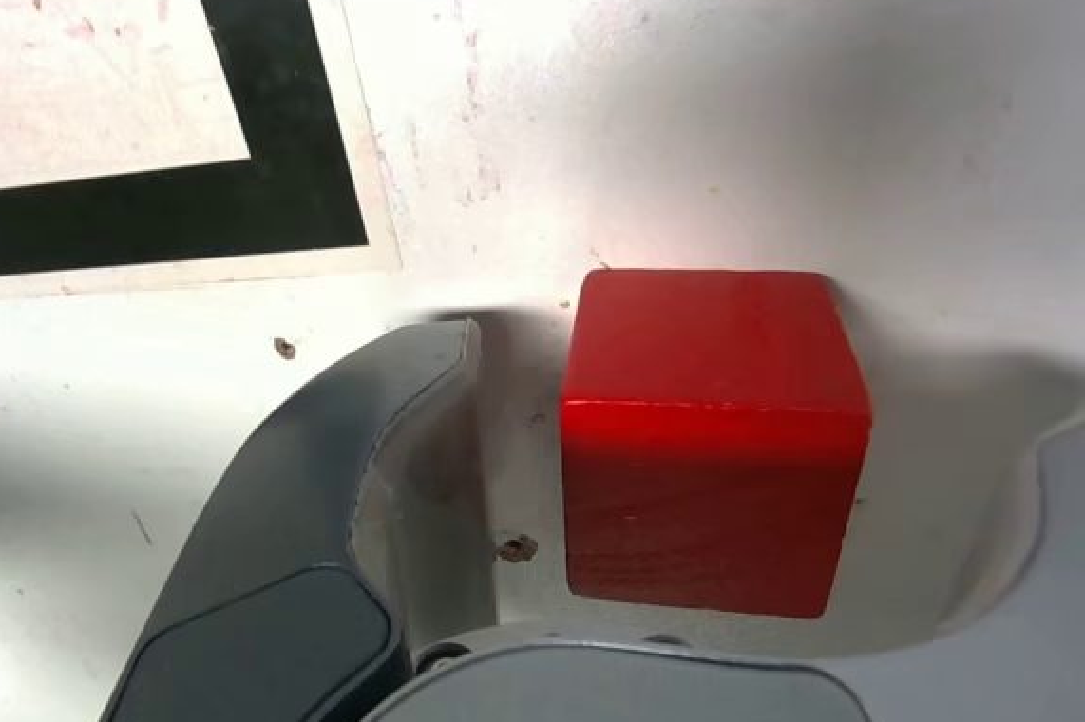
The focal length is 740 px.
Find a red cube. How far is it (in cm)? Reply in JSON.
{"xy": [715, 436], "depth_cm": 10.0}
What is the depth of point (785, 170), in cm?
11.6
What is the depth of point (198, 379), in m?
0.17
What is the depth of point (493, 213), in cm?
13.1
